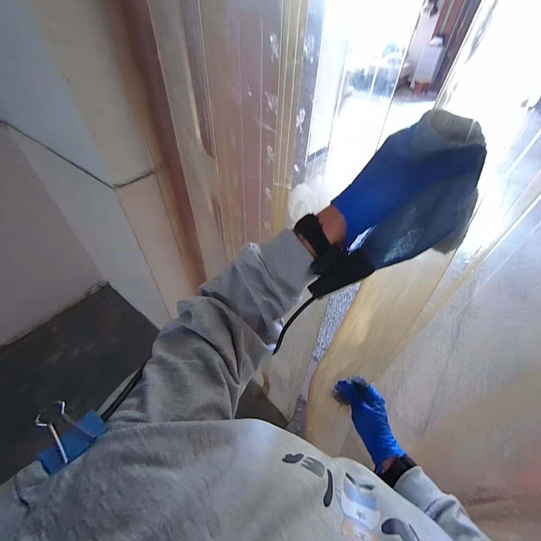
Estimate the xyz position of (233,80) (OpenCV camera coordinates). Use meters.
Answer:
(-0.065, -0.333, 0.460)

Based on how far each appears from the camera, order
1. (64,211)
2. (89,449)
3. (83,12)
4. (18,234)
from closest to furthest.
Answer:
1. (89,449)
2. (83,12)
3. (18,234)
4. (64,211)

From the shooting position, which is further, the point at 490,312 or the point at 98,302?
the point at 490,312

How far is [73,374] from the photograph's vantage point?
147.5cm

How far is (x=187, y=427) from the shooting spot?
0.599 ft

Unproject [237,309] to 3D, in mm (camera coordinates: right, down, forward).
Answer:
(-35, 42, 285)

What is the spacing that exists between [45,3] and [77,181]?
1.13 meters

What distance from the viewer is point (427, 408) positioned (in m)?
1.30

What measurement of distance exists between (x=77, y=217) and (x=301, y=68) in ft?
5.44

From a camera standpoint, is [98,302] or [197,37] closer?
[197,37]

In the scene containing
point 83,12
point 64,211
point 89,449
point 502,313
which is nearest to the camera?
point 89,449

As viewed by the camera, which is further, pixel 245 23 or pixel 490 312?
pixel 490 312

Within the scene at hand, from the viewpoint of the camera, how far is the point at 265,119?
47.1 cm

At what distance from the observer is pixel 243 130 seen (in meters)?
0.51

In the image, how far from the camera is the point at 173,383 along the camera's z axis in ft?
0.69

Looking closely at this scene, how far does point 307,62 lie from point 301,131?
0.288 feet

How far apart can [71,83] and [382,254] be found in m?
0.72

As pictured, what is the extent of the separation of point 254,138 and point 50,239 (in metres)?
1.49

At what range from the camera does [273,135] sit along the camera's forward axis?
48.0 centimetres

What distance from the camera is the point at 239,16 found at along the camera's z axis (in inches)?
15.45

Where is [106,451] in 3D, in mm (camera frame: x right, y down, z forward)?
(-98, 108, 156)

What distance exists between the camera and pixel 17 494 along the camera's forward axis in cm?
14.1

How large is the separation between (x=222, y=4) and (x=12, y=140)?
1146 mm
